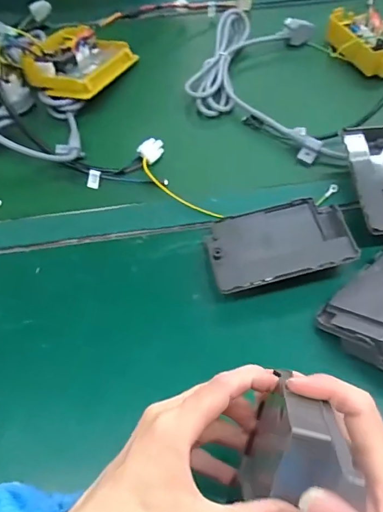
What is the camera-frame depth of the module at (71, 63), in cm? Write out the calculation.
Edge pixels: (20, 59), (138, 59)
Real size parallel to the image plane ~ 16.0 cm
Size in the image = 138 - 20 = 118 px
Focal length ~ 440 px
Depth = focal length * real size / size in the image = 440 * 16.0 / 118 = 59.7 cm
